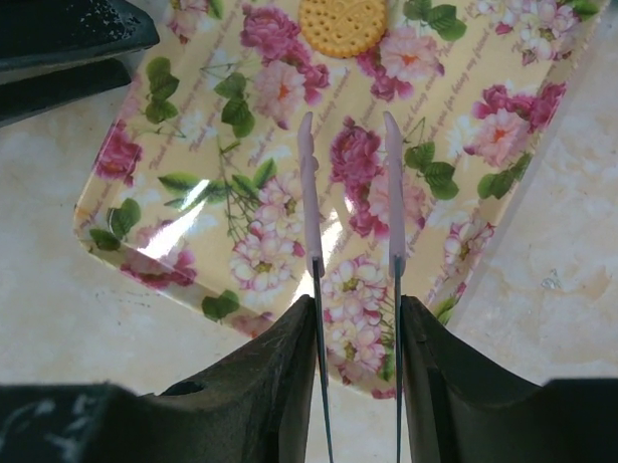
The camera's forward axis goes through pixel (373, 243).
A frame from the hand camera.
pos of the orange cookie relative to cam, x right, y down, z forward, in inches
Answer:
(-0.7, -4.6, 9.1)
